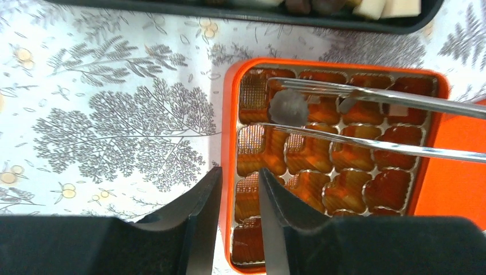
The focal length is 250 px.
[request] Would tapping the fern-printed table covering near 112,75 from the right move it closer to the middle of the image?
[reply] no
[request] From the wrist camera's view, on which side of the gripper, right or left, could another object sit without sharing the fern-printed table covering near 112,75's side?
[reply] right
